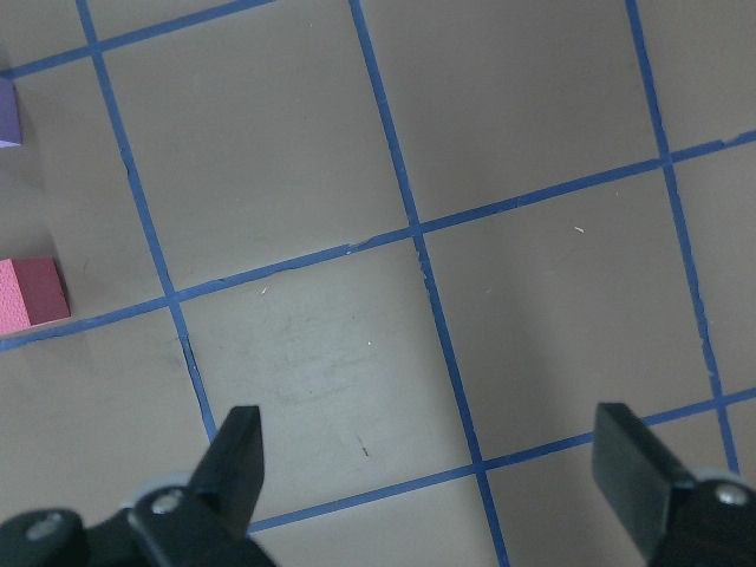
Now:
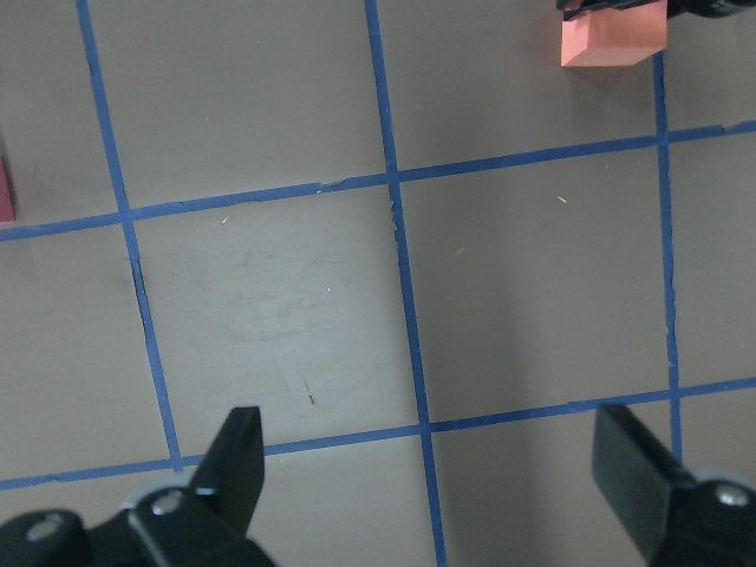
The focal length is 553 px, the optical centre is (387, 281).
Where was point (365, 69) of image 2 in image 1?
[378, 134]
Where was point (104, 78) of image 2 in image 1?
[141, 176]
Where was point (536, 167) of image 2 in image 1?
[550, 202]
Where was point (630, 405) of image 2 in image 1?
[677, 419]
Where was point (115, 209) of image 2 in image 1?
[161, 294]
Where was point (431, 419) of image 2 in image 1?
[484, 457]
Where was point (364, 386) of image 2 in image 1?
[414, 433]
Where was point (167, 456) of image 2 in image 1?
hidden
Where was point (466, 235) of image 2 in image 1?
[492, 275]
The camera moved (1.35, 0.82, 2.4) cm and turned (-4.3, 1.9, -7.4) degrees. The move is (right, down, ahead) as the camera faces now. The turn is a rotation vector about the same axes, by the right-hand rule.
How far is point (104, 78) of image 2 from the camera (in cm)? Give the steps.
In image 1: (141, 176)
Lens distortion: small
Without the rotation = (141, 176) rotated by (4.3, -1.9, 7.4) degrees = (133, 97)
Shift in x = 133 - 104 = 29 px
Pixels from centre = 133 - 387 = -254 px
Depth = (focal length * move right - pixels from centre * move ahead) / shift = (553 * 1.35 - (-254) * 2.4) / 29 = (746.55 - (-609.6)) / 29 = 1356.15 / 29 = 46.8 cm
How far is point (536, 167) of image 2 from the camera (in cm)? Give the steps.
In image 1: (550, 202)
Lens distortion: small
Without the rotation = (550, 202) rotated by (4.3, -1.9, 7.4) degrees = (544, 181)
Shift in y = 181 - 167 = 14 px
Pixels from centre = 181 - 281 = -100 px
Depth = (focal length * move down - pixels from centre * move ahead) / shift = (553 * 0.82 - (-100) * 2.4) / 14 = (453.46 - (-240)) / 14 = 693.46 / 14 = 49.5 cm
